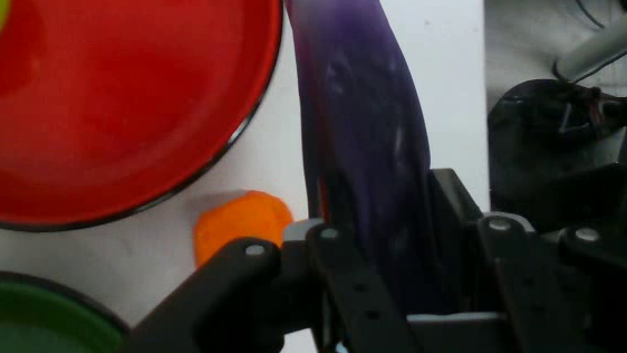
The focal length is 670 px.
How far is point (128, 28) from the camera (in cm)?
41.0
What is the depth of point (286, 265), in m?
0.147
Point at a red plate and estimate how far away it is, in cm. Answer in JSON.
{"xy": [126, 70], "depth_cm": 40.3}
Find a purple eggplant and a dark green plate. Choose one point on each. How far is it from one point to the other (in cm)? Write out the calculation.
Purple eggplant: at (366, 149), depth: about 18.4 cm
Dark green plate: at (7, 335), depth: about 36.8 cm
Gap across the image: about 20.2 cm
Depth gap = 36.8 - 18.4 = 18.4 cm
Distance = sqrt(gap across the image^2 + depth gap^2) = sqrt(20.2^2 + 18.4^2) = 27.3 cm
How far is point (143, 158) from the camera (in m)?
0.387
